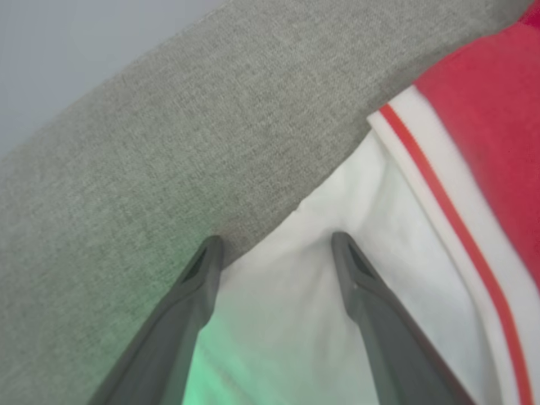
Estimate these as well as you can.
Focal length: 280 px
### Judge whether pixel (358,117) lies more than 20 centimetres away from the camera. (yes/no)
No

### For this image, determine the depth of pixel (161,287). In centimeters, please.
10.6

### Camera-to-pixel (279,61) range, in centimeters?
11.4

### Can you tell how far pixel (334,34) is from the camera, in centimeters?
11.2

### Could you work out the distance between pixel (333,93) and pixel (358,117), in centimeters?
1.4

